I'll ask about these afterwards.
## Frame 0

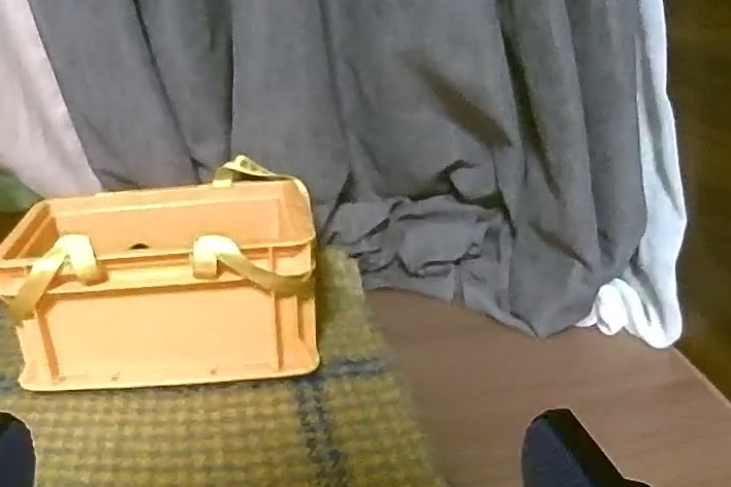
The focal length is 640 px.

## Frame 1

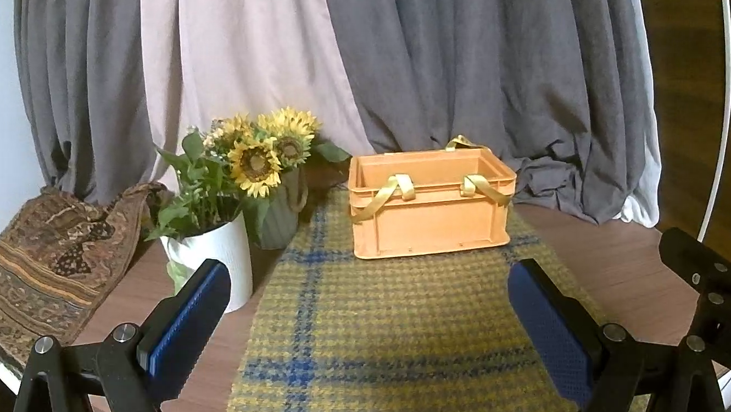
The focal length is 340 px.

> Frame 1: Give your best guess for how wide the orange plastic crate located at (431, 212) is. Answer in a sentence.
To fit around the orange plastic crate located at (431, 212), the fingers should spread 28.2 cm.
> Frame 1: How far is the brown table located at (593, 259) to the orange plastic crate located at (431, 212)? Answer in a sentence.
The distance of the brown table located at (593, 259) from the orange plastic crate located at (431, 212) is about 32.8 cm.
